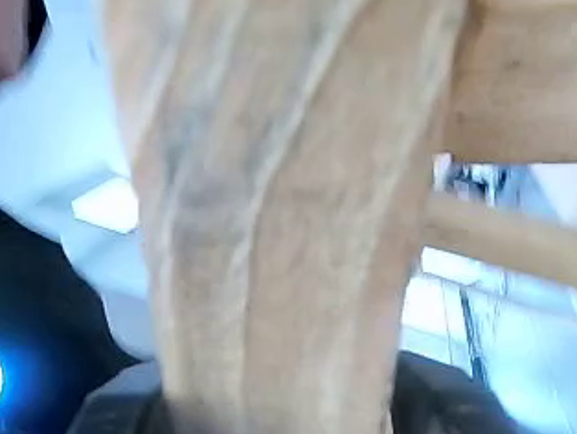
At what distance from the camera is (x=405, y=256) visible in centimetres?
6.5

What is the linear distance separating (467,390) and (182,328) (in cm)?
3.8

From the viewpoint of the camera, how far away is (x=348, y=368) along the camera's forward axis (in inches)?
2.70

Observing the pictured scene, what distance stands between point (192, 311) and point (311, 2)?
37 millimetres

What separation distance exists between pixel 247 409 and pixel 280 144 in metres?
0.035

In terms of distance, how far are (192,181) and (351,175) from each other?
0.018 metres

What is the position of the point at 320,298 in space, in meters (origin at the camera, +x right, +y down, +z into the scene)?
(0.004, 0.010, 0.067)

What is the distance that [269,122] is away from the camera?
6.3cm

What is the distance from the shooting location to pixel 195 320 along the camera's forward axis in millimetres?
69

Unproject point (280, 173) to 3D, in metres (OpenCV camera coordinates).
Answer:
(-0.001, -0.005, 0.064)

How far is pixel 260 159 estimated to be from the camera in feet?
0.209

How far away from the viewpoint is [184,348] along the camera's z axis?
70 mm

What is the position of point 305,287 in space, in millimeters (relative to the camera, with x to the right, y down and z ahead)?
(2, 9, 66)

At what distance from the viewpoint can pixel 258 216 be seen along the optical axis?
65 millimetres

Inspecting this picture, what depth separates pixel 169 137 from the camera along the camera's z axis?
0.212 ft

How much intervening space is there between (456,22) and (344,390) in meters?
0.044

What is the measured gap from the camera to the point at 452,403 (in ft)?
0.218
